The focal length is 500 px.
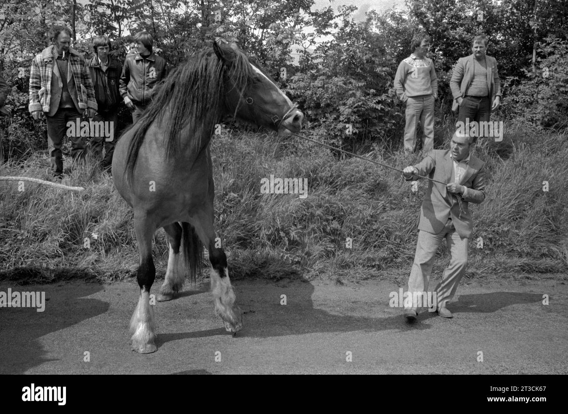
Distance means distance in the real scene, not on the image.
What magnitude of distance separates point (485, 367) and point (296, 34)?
24.4 feet

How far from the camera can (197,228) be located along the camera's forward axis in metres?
5.14

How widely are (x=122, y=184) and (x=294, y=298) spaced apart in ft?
8.04

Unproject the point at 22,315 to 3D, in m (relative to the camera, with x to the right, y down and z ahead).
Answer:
(-2.84, 1.18, 5.37)

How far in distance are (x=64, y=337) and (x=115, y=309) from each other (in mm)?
802

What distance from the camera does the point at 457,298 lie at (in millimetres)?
6258

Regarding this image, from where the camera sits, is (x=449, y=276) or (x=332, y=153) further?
(x=332, y=153)

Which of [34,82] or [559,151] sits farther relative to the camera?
[559,151]

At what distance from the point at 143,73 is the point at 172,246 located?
336 cm

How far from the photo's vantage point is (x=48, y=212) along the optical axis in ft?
22.7

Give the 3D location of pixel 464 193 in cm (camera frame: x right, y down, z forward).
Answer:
(197, -15, 543)

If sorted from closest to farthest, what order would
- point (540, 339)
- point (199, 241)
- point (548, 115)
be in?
point (540, 339)
point (199, 241)
point (548, 115)

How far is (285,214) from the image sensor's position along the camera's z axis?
24.4ft

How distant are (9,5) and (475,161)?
852 centimetres

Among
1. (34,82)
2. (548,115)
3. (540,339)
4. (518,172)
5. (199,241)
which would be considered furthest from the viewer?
(548,115)

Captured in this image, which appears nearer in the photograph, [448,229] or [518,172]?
[448,229]

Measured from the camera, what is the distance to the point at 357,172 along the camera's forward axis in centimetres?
858

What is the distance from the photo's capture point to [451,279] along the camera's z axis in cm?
560

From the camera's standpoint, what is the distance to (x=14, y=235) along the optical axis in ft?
22.1

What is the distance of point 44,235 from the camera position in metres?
6.85

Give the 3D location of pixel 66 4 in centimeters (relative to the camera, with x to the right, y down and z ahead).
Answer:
(-408, -380, 928)

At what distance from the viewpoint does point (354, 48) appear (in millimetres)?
9703

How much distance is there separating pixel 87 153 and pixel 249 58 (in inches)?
181
